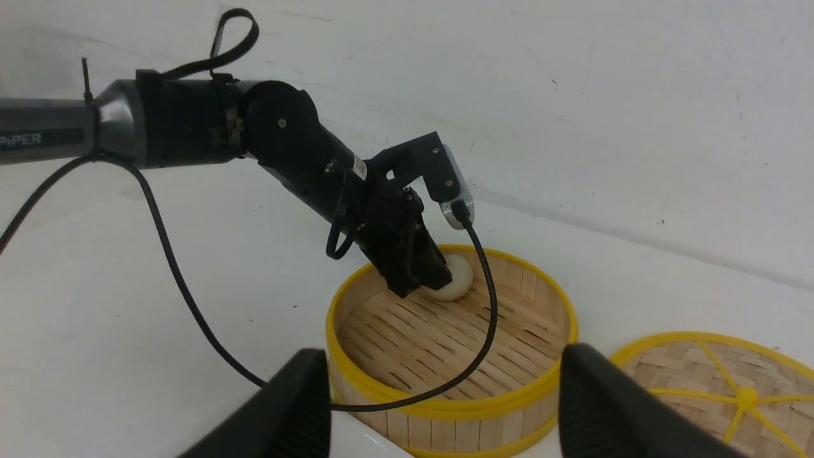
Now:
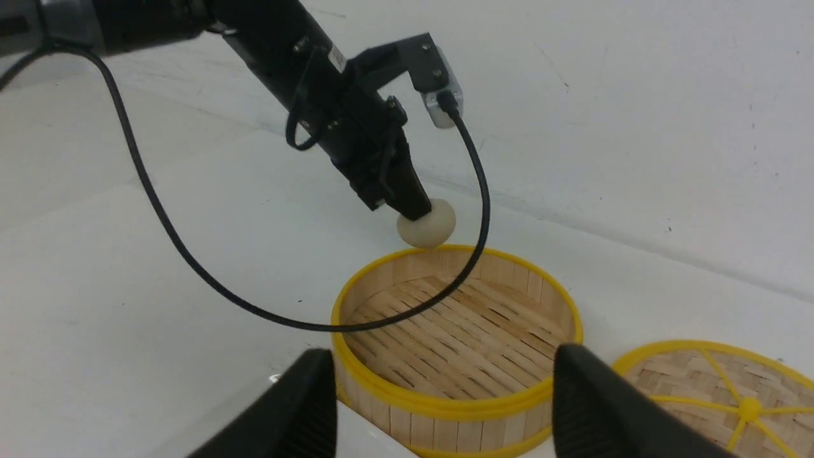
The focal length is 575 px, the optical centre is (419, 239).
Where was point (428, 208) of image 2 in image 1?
moved
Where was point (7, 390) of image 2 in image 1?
[3, 406]
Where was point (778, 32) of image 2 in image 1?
[763, 21]
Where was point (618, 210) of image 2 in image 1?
[610, 205]
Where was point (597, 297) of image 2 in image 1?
[592, 292]
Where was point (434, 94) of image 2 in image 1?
moved
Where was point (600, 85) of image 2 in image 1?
[587, 80]
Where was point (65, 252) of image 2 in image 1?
[58, 266]
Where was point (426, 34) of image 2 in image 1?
moved
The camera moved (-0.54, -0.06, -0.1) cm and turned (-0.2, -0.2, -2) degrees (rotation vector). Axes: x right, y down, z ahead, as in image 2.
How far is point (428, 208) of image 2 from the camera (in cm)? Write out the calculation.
In image 1: it moved, so can't triangulate
Depth by eye ≈ 52.2 cm
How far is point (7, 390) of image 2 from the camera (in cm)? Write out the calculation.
In image 1: (3, 406)
Lens distortion: small
Corrected for the turn = (3, 406) rotated by (0.2, 0.2, 2) degrees = (1, 389)
Disparity in x = 1 - 7 = -6 px, too small to triangulate
Depth by eye ≈ 52.6 cm
